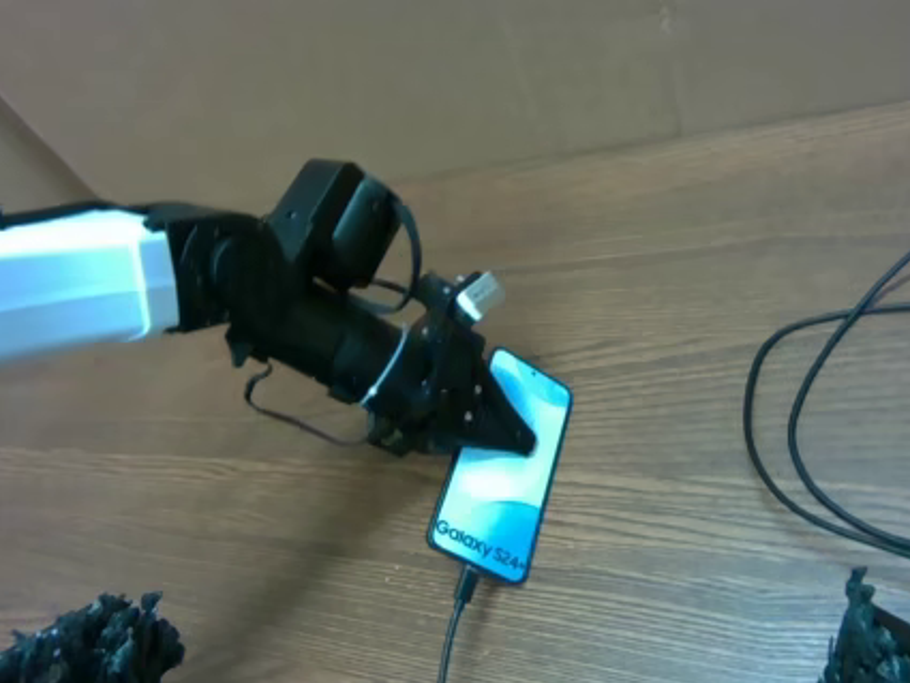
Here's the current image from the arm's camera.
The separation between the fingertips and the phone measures 381 millimetres.
